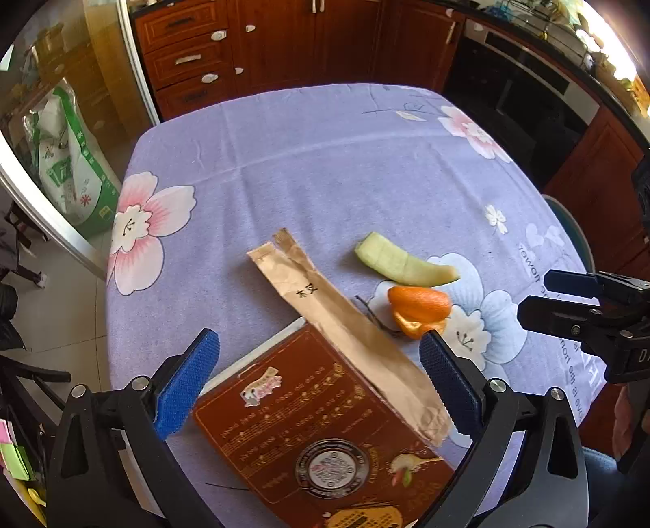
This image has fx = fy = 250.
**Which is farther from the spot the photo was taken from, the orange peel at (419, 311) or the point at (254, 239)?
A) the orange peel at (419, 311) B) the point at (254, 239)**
B

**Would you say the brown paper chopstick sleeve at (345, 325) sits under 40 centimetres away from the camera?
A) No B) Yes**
B

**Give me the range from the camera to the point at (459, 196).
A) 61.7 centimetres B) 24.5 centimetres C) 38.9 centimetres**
B

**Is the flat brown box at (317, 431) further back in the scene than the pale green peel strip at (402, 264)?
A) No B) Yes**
A

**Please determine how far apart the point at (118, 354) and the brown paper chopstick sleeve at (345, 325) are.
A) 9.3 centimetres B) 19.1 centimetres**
B

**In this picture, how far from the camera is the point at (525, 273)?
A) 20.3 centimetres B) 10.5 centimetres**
A

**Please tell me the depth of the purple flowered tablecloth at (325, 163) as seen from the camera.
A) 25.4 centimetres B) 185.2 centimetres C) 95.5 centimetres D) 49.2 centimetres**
A

